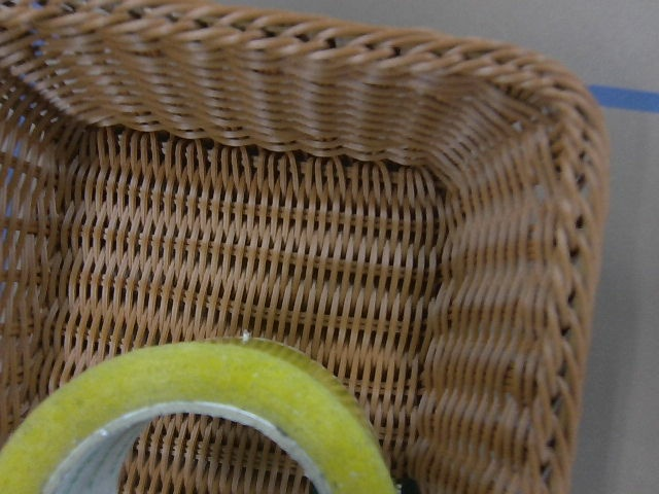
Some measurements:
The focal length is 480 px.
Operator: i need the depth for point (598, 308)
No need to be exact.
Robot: Approx. 0.22 m.
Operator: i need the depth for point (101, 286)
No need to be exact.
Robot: Approx. 0.21 m.
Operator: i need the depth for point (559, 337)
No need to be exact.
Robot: Approx. 0.15 m.
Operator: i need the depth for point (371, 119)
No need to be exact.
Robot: Approx. 0.19 m.
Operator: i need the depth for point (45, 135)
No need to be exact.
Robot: Approx. 0.21 m.
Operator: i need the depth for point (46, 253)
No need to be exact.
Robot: Approx. 0.21 m.
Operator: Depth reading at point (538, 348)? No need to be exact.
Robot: Approx. 0.16 m.
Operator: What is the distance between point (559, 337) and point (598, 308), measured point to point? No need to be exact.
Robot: Approx. 0.08 m.
